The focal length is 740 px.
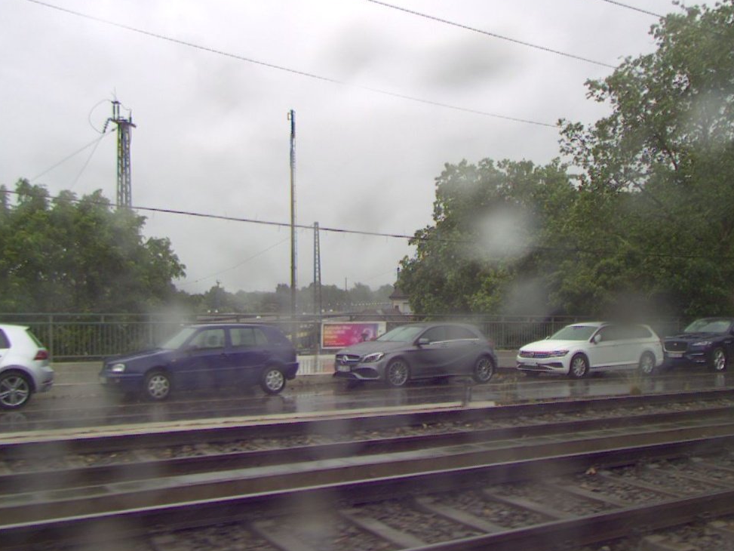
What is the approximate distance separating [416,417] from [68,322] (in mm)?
16979

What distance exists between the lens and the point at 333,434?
27.1 feet

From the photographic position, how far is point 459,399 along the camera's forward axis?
10790mm

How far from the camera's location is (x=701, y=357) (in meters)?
22.8

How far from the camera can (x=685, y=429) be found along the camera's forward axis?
8.61m

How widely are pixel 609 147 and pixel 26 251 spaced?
2565 cm

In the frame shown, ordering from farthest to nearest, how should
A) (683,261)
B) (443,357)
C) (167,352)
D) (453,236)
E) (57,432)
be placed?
1. (453,236)
2. (683,261)
3. (443,357)
4. (167,352)
5. (57,432)

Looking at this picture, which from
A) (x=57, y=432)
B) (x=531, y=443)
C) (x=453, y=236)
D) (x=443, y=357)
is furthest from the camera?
(x=453, y=236)

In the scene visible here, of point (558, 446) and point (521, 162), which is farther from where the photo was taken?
point (521, 162)

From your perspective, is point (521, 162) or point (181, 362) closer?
point (181, 362)

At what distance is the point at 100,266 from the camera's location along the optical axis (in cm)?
2319

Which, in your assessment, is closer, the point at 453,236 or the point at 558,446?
the point at 558,446

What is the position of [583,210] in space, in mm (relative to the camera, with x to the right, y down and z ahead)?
(10800, -3096, 37712)

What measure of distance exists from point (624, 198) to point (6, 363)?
37.5m

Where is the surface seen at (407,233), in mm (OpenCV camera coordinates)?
(3914, -3890, 73424)

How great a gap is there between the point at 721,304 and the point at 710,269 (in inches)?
97.7

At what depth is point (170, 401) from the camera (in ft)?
46.1

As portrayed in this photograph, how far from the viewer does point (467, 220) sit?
64.3 m

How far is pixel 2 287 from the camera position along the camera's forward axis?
2196cm

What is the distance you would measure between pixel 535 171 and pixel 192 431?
5948 centimetres

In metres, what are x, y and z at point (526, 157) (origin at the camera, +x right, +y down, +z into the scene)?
(13.53, -9.57, 63.93)

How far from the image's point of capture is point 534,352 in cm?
1974

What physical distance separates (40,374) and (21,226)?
38.9ft
